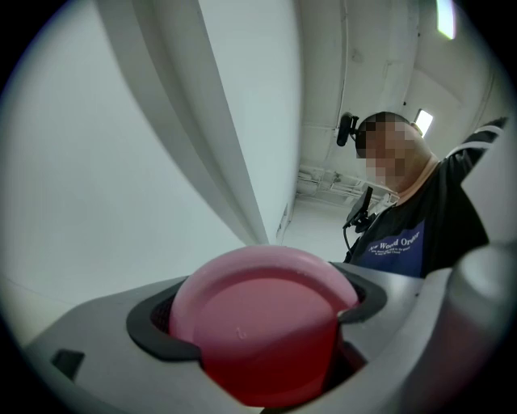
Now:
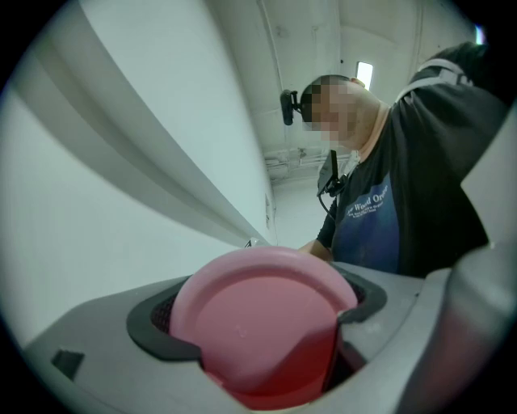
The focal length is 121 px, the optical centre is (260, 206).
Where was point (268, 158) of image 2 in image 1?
[302, 171]
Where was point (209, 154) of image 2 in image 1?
[255, 144]
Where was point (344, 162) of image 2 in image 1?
[374, 202]
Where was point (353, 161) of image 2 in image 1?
[382, 205]
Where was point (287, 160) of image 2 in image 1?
[320, 180]
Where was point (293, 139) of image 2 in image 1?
[333, 162]
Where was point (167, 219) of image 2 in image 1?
[192, 189]
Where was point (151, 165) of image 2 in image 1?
[198, 133]
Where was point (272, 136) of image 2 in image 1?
[314, 151]
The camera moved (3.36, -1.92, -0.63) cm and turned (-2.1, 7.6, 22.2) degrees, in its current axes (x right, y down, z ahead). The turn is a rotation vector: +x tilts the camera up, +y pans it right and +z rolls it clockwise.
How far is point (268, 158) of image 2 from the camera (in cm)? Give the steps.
Match in image 1: (302, 171)
Lens distortion: small
Corrected for the turn = (302, 171) rotated by (2.1, -7.6, -22.2) degrees = (269, 157)
Parallax in x = 269 - 268 = 1 px, too small to triangulate
Depth ≈ 244.9 cm
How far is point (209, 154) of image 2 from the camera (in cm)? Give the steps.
Match in image 1: (255, 144)
Lens distortion: too large to triangulate
Depth ≈ 48.8 cm
